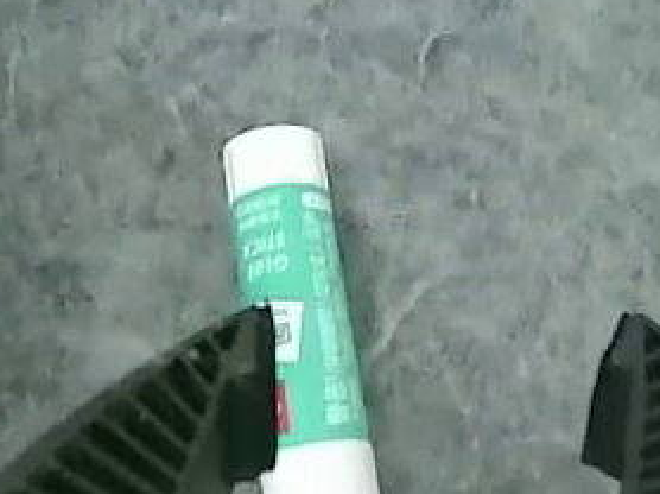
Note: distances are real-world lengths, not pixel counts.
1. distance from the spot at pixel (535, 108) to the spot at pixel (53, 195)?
~12.3 centimeters
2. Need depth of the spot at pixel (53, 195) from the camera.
The camera is 24.1 centimeters from the spot at pixel (53, 195).
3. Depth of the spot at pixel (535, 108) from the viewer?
I'd say 27.5 centimeters.
